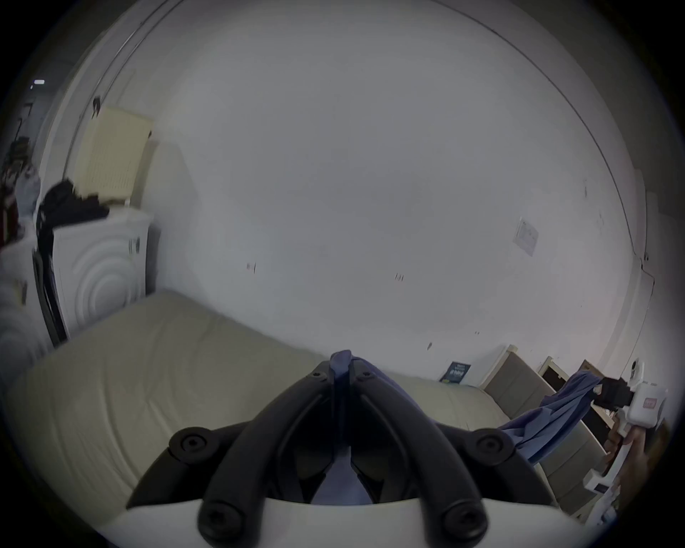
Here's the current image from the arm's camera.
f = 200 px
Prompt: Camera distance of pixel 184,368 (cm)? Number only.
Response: 47.3

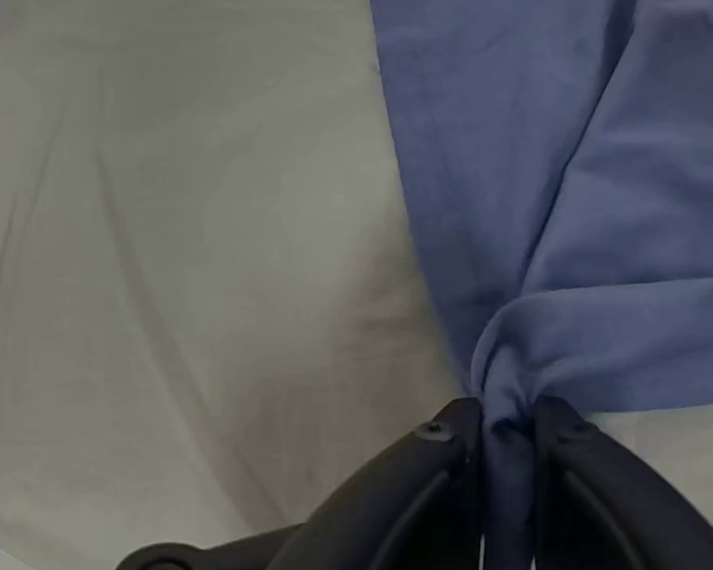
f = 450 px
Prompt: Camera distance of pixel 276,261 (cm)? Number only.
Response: 18.2

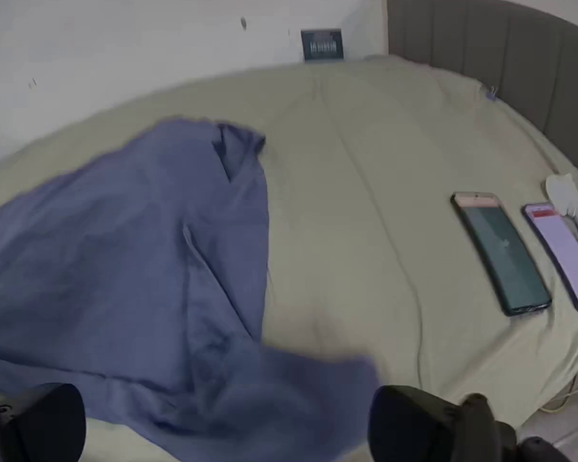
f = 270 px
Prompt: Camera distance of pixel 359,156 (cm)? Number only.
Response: 37.8

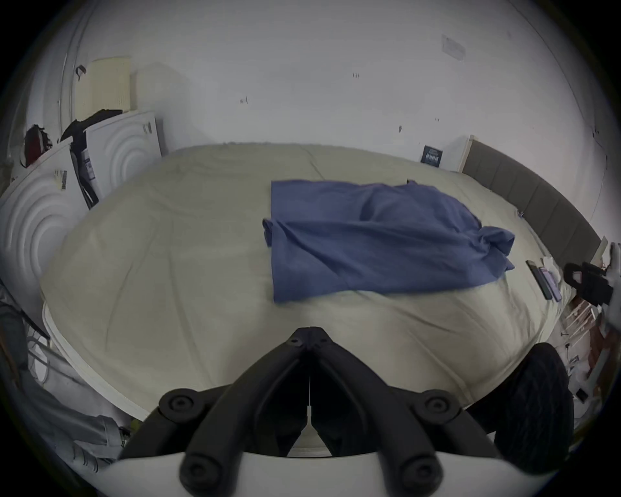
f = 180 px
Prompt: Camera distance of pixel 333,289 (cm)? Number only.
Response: 22.3

